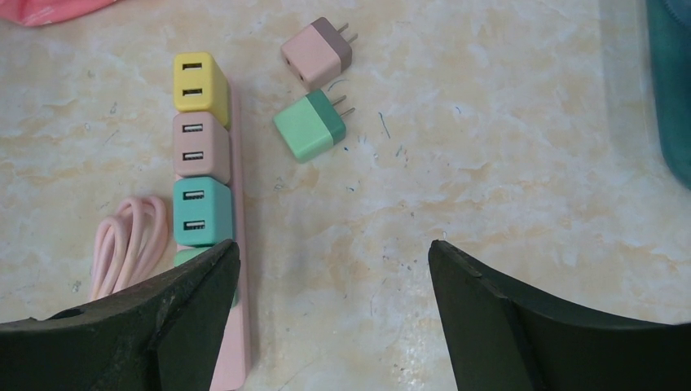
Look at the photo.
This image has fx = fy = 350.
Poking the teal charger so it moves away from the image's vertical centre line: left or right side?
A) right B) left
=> A
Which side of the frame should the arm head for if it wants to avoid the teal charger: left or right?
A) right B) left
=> A
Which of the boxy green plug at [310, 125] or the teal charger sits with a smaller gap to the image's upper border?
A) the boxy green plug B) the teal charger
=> A
